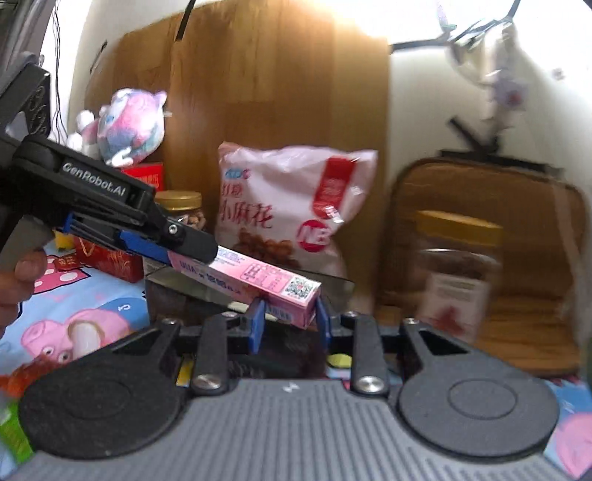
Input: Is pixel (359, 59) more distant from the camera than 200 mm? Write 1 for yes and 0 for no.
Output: 1
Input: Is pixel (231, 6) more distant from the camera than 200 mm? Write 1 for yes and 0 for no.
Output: 1
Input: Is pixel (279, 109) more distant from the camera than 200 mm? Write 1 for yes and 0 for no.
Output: 1
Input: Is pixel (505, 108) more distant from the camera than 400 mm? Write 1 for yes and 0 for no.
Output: 0
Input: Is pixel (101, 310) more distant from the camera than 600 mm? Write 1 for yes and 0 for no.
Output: 0
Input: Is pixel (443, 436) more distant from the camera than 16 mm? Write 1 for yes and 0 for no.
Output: 1
